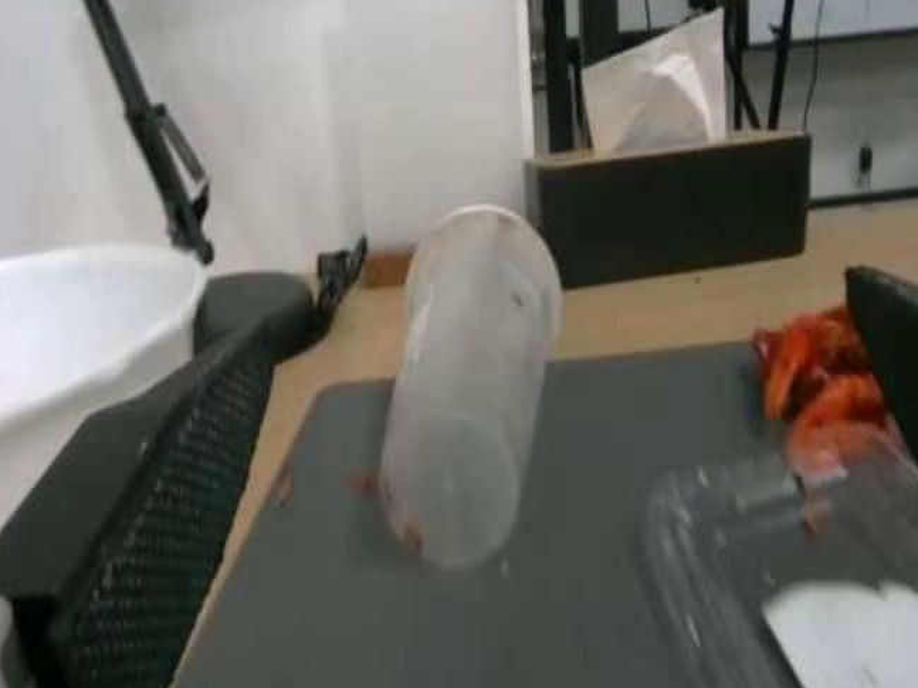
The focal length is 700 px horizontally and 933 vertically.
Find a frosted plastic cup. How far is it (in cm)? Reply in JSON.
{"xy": [466, 383], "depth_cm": 29.1}
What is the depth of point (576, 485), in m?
0.332
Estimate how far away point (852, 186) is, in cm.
268.6
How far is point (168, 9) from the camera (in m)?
0.650
